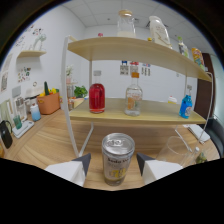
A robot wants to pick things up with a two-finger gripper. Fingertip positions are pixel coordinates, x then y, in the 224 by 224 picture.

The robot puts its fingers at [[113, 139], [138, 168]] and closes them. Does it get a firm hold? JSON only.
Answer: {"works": true}

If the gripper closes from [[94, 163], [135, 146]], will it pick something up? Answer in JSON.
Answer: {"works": true}

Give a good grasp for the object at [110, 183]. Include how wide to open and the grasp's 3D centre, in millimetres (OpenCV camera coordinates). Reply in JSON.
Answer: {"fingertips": [[97, 151], [137, 155]], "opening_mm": 73, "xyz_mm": [9, 75, 143]}

